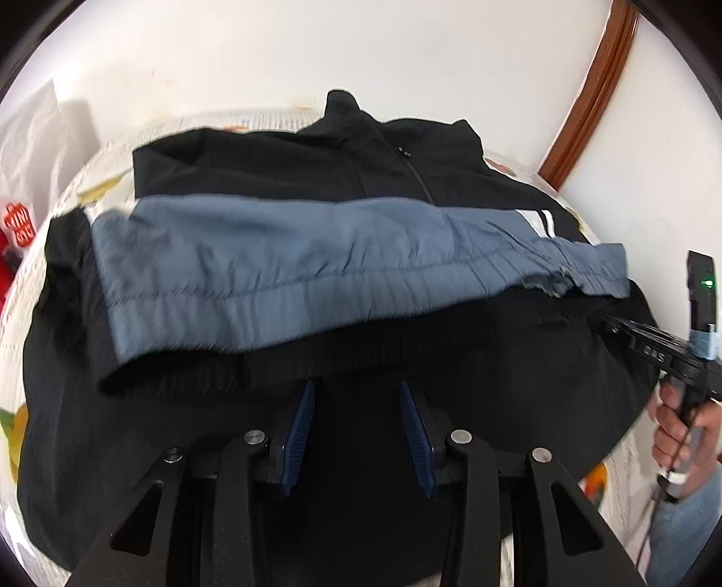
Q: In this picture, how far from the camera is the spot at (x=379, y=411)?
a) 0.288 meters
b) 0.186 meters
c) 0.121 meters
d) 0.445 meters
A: c
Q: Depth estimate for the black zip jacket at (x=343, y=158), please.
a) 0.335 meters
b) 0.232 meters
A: b
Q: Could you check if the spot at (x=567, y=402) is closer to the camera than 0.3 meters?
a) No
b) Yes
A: b
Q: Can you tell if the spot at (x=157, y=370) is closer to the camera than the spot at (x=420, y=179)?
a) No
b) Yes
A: b
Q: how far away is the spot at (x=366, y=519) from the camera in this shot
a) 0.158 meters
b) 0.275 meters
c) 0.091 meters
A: c
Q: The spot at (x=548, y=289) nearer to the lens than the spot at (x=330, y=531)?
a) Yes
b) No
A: b
